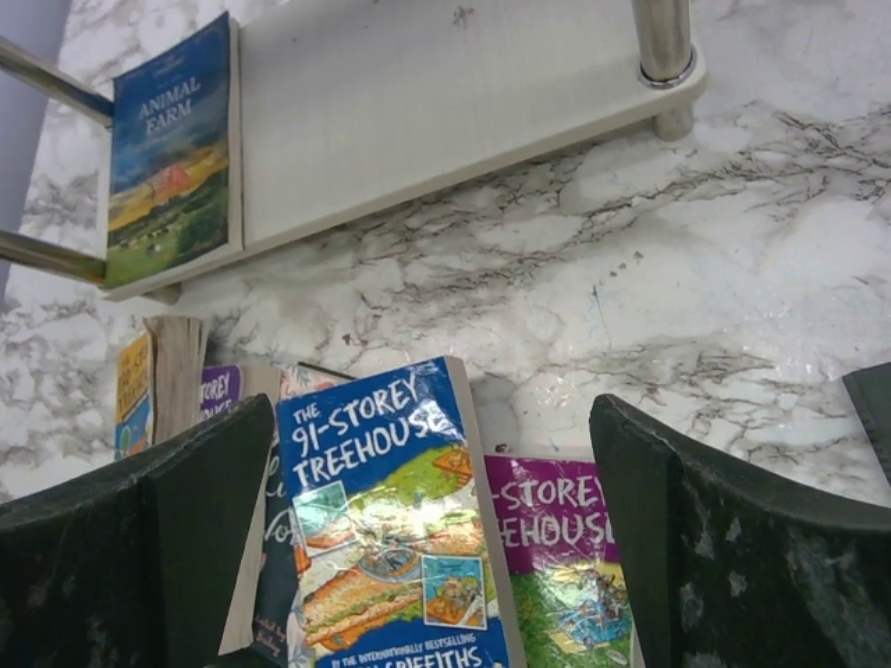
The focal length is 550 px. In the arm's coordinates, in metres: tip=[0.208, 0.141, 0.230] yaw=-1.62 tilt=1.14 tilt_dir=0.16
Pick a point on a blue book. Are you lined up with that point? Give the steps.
Blue book: pixel (404, 585)
Where the gripper would land if lowered straight down: (587, 438)
Offset right in the picture ≈ -0.101 m
Offset up in the picture ≈ -0.084 m
Picture right, in the arm's axes = (cos(yaw), sin(yaw)) = (cos(-1.62), sin(-1.62)) = (-0.049, -0.999)
Picture up, in the arm's axes = (-sin(yaw), cos(yaw)) = (0.999, -0.049)
Move = offset right × picture right + offset up × picture up = -0.101 × (-0.049, -0.999) + (-0.084) × (0.999, -0.049) = (-0.079, 0.105) m
Goal = tip + move = (0.208, 0.141) + (-0.079, 0.105) = (0.129, 0.246) m
Distance to move = √((-0.079)² + 0.105²) = 0.131 m
Lined up (within 0.02 m)? 0.131 ≥ 0.02, so no
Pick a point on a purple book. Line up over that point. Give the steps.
Purple book: pixel (567, 581)
Where the gripper would land if lowered straight down: (587, 438)
Offset right in the picture ≈ -0.011 m
Offset up in the picture ≈ -0.081 m
Picture right, in the arm's axes = (cos(yaw), sin(yaw)) = (cos(-1.62), sin(-1.62)) = (-0.049, -0.999)
Picture up, in the arm's axes = (-sin(yaw), cos(yaw)) = (0.999, -0.049)
Move = offset right × picture right + offset up × picture up = -0.011 × (-0.049, -0.999) + (-0.081) × (0.999, -0.049) = (-0.080, 0.015) m
Goal = tip + move = (0.208, 0.141) + (-0.080, 0.015) = (0.128, 0.156) m
Distance to move = √((-0.080)² + 0.015²) = 0.081 m
Already lined up (within 0.02 m)? 0.081 ≥ 0.02, so no
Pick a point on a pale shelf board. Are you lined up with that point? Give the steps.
Pale shelf board: pixel (382, 103)
Where the gripper would land if lowered straight down: (587, 438)
Offset right in the picture ≈ -0.111 m
Offset up in the picture ≈ 0.229 m
Picture right, in the arm's axes = (cos(yaw), sin(yaw)) = (cos(-1.62), sin(-1.62)) = (-0.049, -0.999)
Picture up, in the arm's axes = (-sin(yaw), cos(yaw)) = (0.999, -0.049)
Move = offset right × picture right + offset up × picture up = -0.111 × (-0.049, -0.999) + 0.229 × (0.999, -0.049) = (0.234, 0.100) m
Goal = tip + move = (0.208, 0.141) + (0.234, 0.100) = (0.442, 0.241) m
Distance to move = √(0.234² + 0.100²) = 0.254 m
Lined up (within 0.02 m)? 0.254 ≥ 0.02, so no
